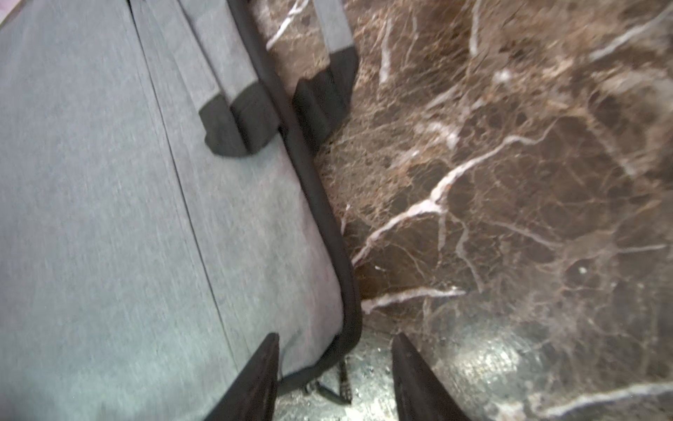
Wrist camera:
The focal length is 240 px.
With respect to the gripper, is the bag at pixel (x=174, y=250) located on the left or on the right? left
remaining end effector advance to the bag at pixel (x=174, y=250)? 0.053m
